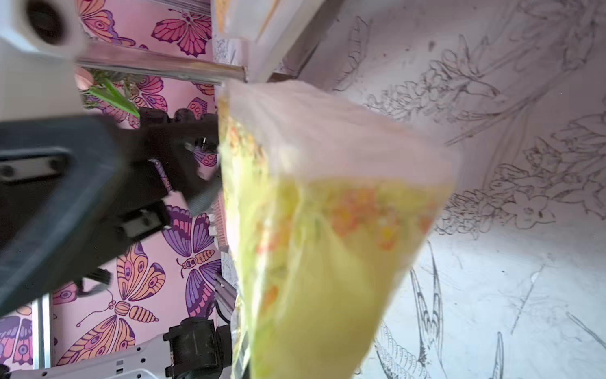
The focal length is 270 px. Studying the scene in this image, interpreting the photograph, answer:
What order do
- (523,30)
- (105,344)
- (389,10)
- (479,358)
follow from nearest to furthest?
(523,30), (479,358), (389,10), (105,344)

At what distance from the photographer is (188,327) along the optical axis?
17.15 inches

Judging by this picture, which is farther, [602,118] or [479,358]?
[479,358]

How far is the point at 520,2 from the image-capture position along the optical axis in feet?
0.515

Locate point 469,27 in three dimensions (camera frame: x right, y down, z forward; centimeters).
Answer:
(10.4, -9.5, 18.0)

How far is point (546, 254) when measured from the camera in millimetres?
150

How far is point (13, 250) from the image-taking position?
75 mm

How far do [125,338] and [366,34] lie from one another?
2.679 feet

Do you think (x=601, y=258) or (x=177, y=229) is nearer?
(x=601, y=258)

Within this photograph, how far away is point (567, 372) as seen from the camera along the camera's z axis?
0.144 meters

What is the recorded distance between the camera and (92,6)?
0.664m

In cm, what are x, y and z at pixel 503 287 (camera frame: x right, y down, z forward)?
(11.7, 5.4, 16.6)

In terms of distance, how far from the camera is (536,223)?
0.153m

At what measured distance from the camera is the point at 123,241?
0.144 metres

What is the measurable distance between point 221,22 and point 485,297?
0.320 metres

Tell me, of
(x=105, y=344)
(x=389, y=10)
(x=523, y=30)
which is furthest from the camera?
(x=105, y=344)

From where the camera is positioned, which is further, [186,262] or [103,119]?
[186,262]

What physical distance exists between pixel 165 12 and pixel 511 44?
869 mm

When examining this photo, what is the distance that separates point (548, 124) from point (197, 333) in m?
0.485

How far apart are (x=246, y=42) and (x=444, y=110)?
0.249 metres

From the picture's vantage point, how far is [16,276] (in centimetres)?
7.7

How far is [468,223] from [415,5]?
0.153m

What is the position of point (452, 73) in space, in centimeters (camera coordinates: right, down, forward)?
(9.9, -7.2, 18.9)
